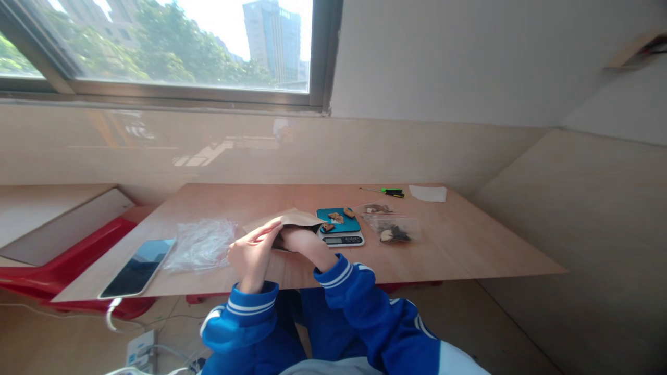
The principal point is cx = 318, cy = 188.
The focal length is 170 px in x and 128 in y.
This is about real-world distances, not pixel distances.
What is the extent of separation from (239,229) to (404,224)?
0.531m

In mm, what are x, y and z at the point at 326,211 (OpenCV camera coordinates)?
(29, 105, 575)

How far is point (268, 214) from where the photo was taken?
584 mm

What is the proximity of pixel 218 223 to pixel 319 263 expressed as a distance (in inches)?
15.80

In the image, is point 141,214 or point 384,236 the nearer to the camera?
point 384,236

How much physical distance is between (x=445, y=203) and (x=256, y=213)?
2.459 feet

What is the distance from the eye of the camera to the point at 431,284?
0.959m

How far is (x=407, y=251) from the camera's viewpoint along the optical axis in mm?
482

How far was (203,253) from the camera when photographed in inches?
16.93

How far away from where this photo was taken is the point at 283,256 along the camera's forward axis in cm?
45.4

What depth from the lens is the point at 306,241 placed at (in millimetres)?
298

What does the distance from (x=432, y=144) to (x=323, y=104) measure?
0.570 metres

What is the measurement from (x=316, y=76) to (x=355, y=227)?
1.987 feet

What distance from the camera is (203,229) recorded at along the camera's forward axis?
0.488 metres

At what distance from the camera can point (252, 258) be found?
260 millimetres

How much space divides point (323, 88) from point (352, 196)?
1.670ft

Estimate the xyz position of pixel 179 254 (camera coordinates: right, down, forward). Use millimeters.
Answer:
(-343, 218, 411)

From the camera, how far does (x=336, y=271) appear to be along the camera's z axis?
0.267 meters

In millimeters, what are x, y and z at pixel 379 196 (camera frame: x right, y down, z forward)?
(263, 46, 712)
